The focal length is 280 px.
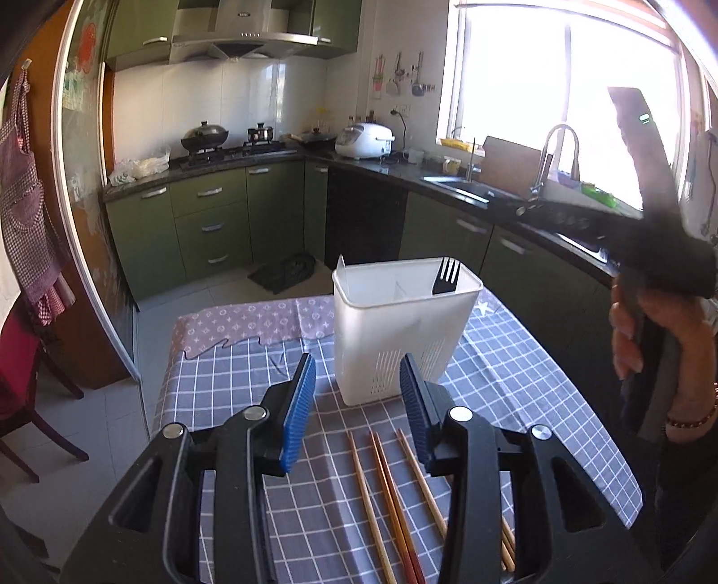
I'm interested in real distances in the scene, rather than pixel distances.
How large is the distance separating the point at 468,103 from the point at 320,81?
50.96 inches

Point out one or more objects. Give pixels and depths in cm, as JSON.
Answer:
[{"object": "white caddy", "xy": [395, 342], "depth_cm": 25.6}, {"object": "chopsticks", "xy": [386, 485], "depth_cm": 22.9}]

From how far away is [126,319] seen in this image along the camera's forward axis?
3.656 feet

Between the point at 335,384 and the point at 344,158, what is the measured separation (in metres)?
1.387

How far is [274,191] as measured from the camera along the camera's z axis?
1.603 metres

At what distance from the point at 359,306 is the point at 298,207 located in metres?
1.725

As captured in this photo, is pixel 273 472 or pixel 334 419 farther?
pixel 334 419

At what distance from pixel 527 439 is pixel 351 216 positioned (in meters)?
1.443

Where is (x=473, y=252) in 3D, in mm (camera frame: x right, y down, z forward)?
(415, -148, 916)

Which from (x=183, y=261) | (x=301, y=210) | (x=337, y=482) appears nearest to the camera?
(x=337, y=482)

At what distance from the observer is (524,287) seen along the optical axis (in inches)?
30.94

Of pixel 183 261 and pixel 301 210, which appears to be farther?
pixel 301 210

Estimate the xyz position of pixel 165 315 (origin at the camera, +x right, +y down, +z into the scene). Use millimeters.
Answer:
(-1173, 130, 1398)

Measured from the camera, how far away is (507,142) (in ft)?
3.640

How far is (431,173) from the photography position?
1.264 metres

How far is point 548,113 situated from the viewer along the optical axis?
36.03 inches

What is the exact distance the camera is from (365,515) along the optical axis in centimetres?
20.3

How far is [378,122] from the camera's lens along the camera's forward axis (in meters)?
1.676
